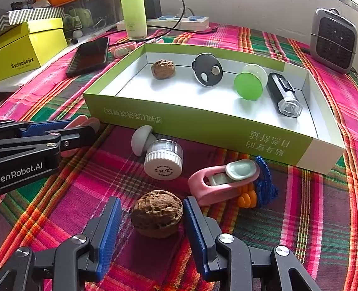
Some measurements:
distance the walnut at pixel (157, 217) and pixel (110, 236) 2.8 cm.
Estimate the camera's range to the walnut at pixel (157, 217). 9.9 cm.
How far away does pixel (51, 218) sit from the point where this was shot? 11.8 cm.
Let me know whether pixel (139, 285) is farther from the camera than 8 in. No.
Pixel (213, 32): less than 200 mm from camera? No.
